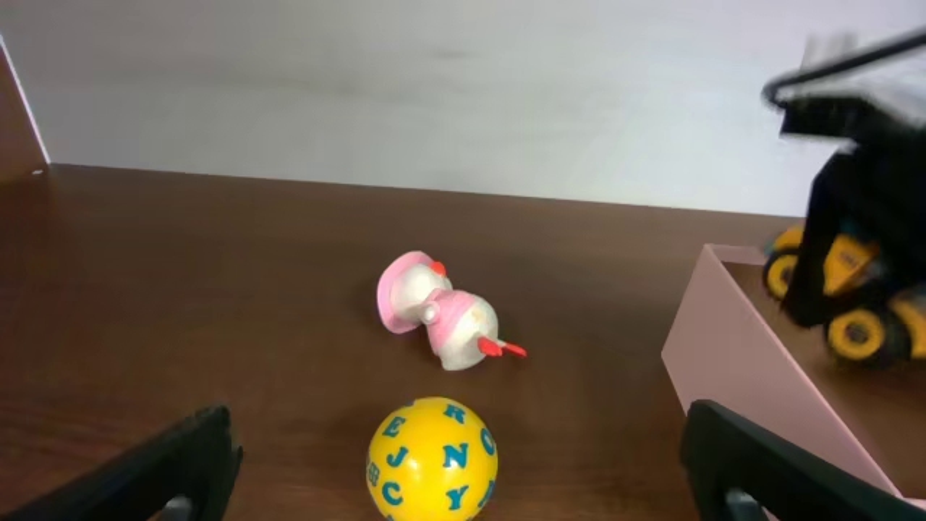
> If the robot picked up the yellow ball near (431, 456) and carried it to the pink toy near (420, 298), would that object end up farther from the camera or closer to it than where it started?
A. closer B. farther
B
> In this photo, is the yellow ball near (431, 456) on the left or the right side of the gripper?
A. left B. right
A
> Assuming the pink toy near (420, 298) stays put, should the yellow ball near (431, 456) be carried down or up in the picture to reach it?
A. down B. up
B
